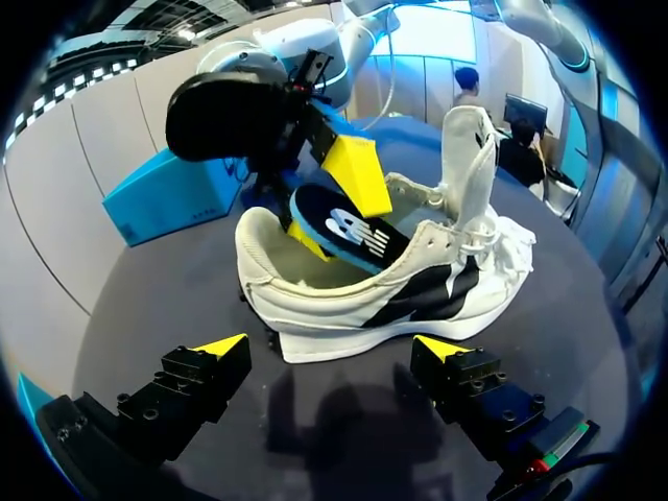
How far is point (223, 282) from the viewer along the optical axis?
9.93 inches

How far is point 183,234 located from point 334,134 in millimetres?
381

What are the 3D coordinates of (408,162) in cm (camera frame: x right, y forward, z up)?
(16.9, 43.6, 20.6)

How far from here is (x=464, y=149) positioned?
116mm

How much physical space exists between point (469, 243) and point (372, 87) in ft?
7.175

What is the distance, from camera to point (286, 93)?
0.107 metres

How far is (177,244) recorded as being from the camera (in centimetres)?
33.0

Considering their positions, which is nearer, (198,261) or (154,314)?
(154,314)

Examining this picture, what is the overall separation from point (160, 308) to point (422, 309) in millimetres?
314

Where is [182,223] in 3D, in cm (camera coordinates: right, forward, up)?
(-29.3, 35.8, 6.2)

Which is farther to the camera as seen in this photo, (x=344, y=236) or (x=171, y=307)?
(x=171, y=307)

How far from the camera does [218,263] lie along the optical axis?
278 mm

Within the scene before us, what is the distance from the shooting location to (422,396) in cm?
13.9

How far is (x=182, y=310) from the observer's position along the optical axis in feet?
0.743

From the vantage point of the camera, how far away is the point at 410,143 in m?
0.537

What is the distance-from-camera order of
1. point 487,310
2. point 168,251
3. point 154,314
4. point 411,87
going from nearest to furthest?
point 487,310 < point 154,314 < point 168,251 < point 411,87

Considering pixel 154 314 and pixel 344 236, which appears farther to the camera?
pixel 154 314

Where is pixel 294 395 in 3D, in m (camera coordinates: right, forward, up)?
(-0.031, 0.154, -0.115)

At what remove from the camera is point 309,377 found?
0.165 m

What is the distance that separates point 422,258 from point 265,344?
158mm

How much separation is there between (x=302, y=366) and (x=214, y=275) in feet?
0.573

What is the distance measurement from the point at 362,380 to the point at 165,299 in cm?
27.5

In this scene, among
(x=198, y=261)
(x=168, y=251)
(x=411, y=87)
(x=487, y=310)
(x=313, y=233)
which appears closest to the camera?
(x=313, y=233)
